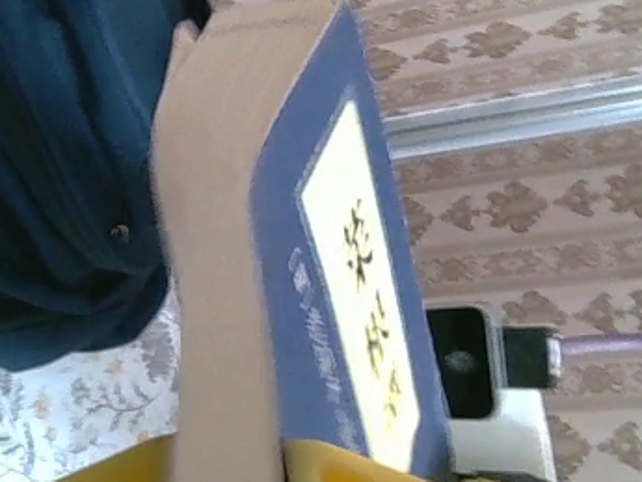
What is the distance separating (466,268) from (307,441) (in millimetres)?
844

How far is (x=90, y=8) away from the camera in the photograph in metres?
0.25

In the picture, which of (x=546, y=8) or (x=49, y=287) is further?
(x=546, y=8)

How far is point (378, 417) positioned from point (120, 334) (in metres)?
0.28

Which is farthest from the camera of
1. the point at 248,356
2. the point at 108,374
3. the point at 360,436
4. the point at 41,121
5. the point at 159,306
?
the point at 108,374

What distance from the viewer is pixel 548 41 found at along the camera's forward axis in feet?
2.74

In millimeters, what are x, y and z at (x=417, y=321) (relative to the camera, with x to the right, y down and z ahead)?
(23, 20, 185)

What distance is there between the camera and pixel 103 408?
0.48 meters

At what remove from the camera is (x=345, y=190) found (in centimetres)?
13.8

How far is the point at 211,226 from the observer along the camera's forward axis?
0.10 metres

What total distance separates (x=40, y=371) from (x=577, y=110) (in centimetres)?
74.5

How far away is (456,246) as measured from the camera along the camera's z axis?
927 millimetres

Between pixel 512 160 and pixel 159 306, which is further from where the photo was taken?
pixel 512 160

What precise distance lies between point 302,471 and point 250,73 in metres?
0.07

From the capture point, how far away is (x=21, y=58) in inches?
9.32

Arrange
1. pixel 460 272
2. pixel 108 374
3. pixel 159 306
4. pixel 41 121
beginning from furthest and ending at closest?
pixel 460 272, pixel 108 374, pixel 159 306, pixel 41 121

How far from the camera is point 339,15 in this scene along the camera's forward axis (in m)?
0.14

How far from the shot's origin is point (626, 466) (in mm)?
804

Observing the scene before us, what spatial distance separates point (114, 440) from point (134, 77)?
0.980 feet

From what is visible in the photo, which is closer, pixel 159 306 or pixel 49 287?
pixel 49 287

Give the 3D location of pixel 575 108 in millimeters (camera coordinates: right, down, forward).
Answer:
(310, -164, 931)

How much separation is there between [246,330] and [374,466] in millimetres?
21

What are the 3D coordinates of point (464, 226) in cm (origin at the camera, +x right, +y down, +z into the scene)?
(17.5, -2.0, 93.4)
